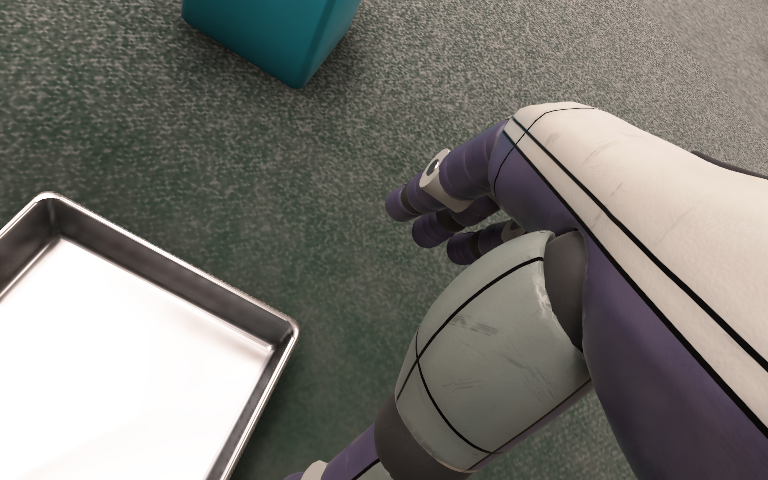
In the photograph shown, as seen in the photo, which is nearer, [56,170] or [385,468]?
[385,468]

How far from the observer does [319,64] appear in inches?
19.65

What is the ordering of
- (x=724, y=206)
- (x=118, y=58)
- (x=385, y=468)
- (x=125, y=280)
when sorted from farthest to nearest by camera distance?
(x=118, y=58) → (x=125, y=280) → (x=385, y=468) → (x=724, y=206)

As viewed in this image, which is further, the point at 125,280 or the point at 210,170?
the point at 210,170

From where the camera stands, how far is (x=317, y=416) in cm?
35.5

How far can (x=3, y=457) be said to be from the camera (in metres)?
0.274

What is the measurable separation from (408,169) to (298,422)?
0.856ft

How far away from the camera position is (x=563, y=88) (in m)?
0.685

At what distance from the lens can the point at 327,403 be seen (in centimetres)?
36.2

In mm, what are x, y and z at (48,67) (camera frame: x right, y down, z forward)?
(-262, -135, 393)

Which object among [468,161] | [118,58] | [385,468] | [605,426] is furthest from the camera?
[605,426]

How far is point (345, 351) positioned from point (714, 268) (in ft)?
1.129

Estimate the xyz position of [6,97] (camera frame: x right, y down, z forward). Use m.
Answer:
(-0.276, -0.104, 0.369)

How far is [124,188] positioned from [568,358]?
373mm

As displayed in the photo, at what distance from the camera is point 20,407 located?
0.940 ft

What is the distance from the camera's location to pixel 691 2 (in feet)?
3.396

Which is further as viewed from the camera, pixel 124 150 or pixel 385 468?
pixel 124 150

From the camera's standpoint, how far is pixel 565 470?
0.417 metres

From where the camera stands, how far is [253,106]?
0.457 m

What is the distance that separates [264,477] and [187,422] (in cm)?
6.1

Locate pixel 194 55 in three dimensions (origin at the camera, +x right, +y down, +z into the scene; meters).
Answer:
(-0.171, -0.167, 0.456)

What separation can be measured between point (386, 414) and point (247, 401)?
258 millimetres

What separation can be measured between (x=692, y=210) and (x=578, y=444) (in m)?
0.429
